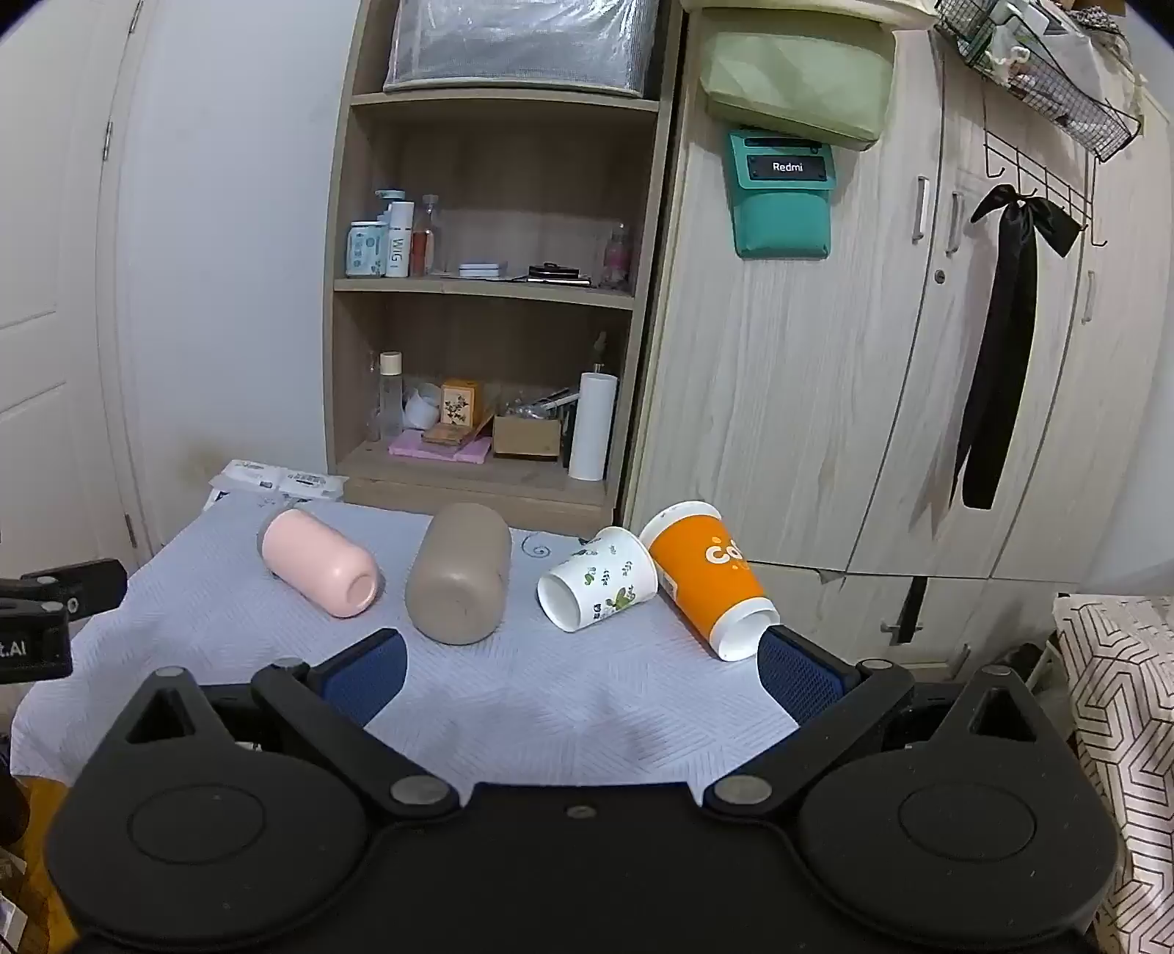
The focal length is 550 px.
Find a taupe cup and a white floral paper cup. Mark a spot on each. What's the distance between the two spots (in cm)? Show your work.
Taupe cup: pixel (459, 577), depth ≈ 36.9 cm
White floral paper cup: pixel (599, 579), depth ≈ 41.7 cm
Offset across the image ≈ 9.8 cm
Depth offset = 41.7 - 36.9 = 4.8 cm
Total distance = √(offset across the image² + depth offset²) = √(9.8² + 4.8²) = 10.9 cm
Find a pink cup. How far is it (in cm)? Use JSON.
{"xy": [318, 561], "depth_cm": 38.4}
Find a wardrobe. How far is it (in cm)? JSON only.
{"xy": [916, 330], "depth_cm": 65.4}
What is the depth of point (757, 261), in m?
0.63
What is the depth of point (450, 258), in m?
0.94
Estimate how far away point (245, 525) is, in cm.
49.2
